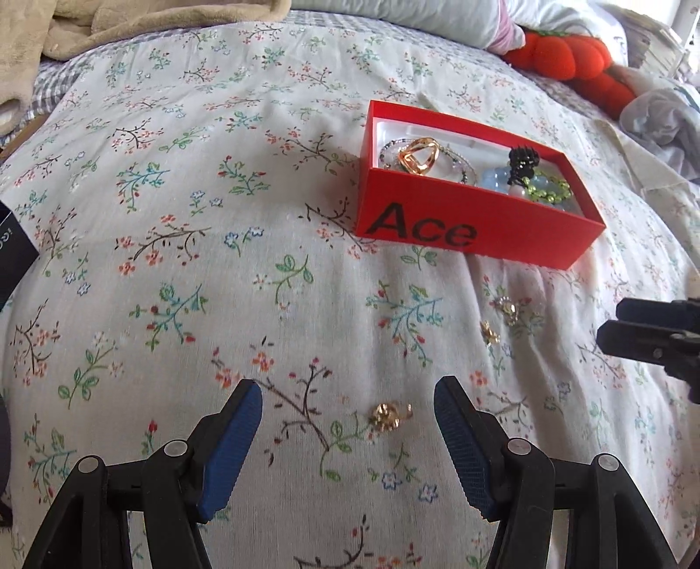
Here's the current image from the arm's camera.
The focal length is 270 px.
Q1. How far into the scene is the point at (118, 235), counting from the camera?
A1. 16.9 centimeters

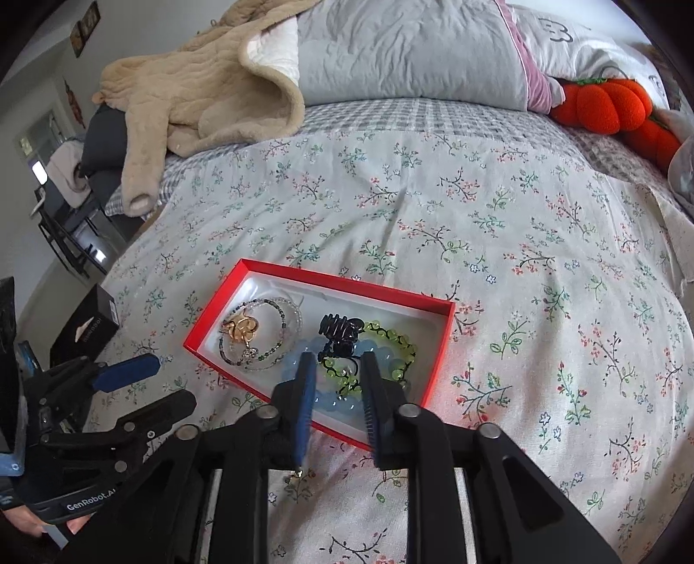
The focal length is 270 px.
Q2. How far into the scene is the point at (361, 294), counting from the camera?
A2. 18.0 centimeters

